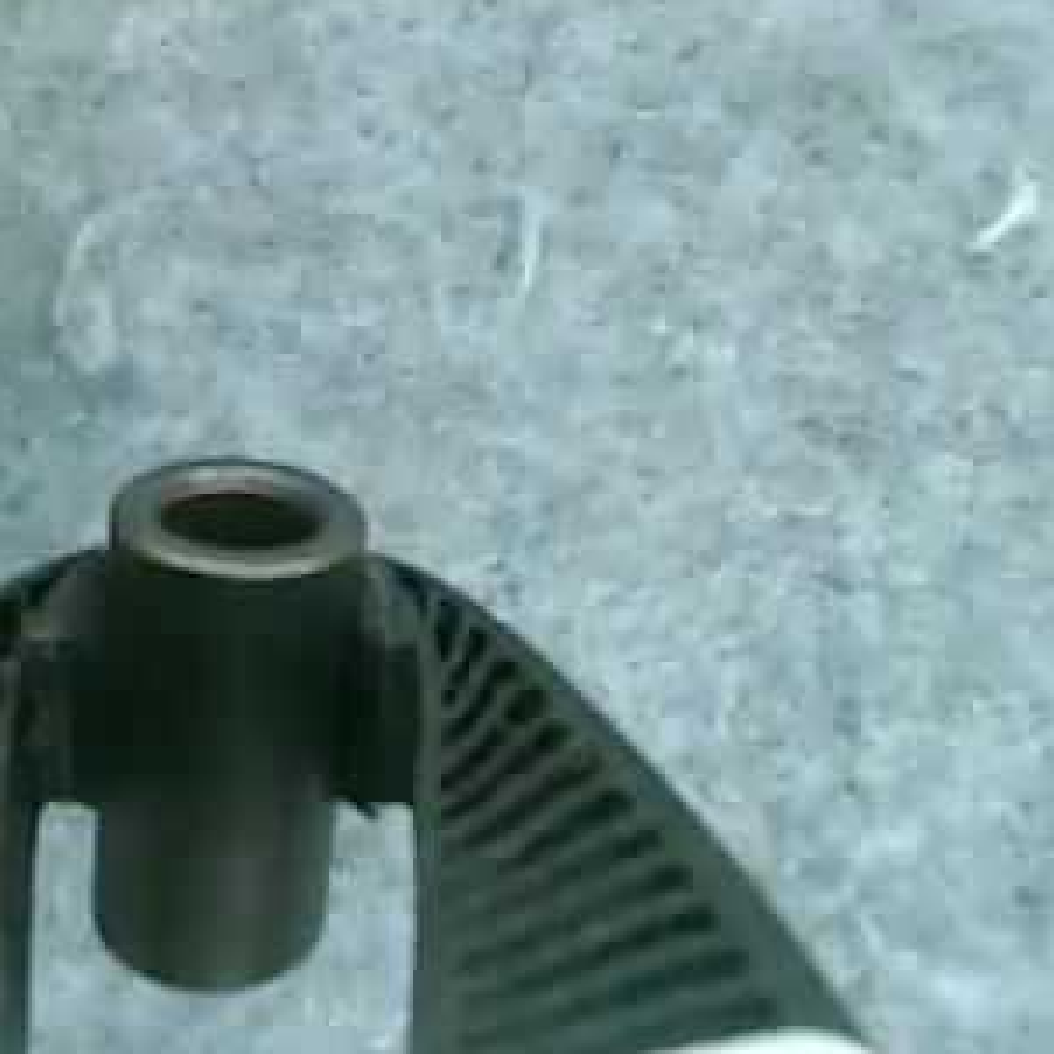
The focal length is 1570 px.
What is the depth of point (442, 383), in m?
0.192
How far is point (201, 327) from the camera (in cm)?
19.3
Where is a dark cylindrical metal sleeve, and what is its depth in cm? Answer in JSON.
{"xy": [222, 593], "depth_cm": 10.8}
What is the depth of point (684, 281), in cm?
19.4
